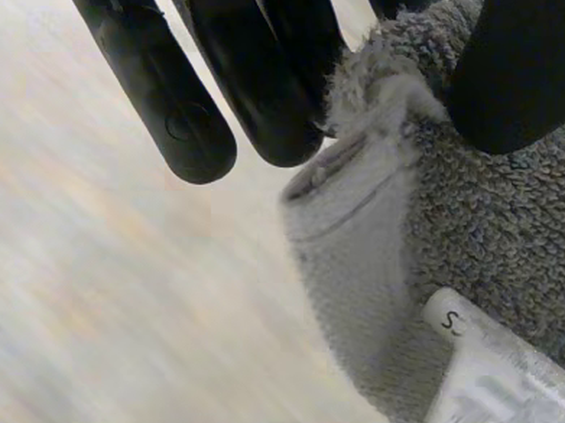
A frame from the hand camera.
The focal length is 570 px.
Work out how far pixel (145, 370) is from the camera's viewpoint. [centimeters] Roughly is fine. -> 55 centimeters.
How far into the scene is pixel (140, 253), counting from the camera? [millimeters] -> Pixel (140, 253) sits about 556 millimeters away.
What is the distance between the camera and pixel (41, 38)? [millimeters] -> The camera is 573 millimeters from pixel (41, 38).
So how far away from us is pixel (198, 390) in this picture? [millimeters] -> That's 546 millimeters.
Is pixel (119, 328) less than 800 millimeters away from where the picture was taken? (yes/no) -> Yes.
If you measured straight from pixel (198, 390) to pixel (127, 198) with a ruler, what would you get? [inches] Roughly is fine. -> My estimate is 8 inches.
